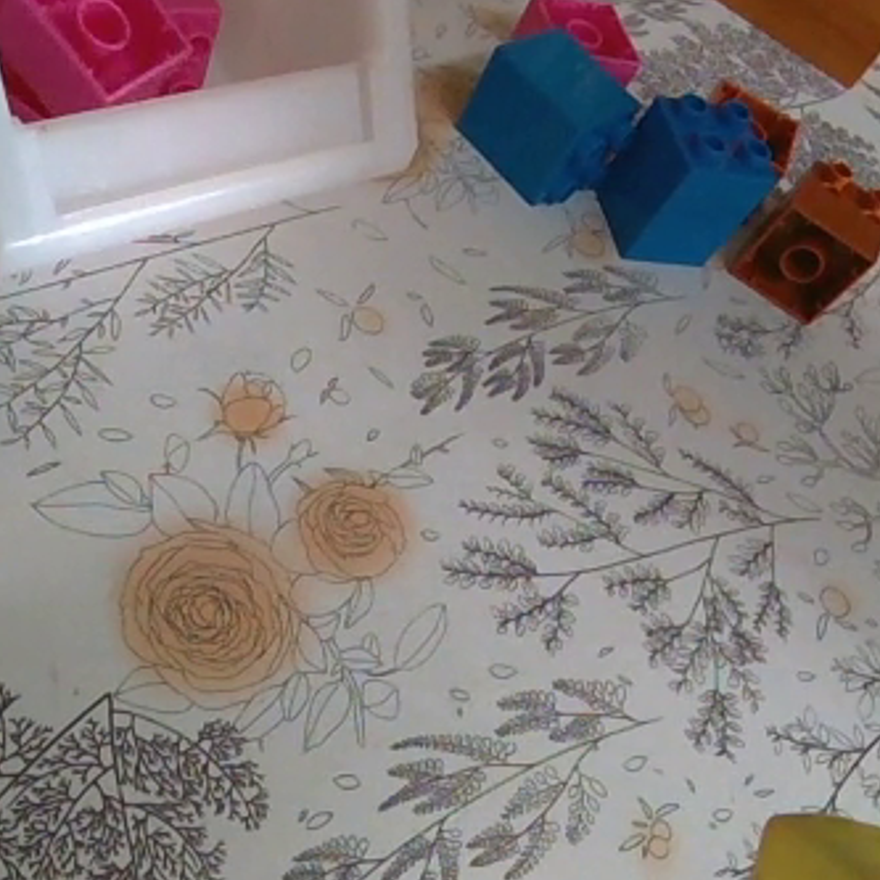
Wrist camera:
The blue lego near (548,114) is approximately 0.049 meters in width.
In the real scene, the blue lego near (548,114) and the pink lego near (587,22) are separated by 0.066 meters, point to point.
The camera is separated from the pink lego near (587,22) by 0.347 meters.
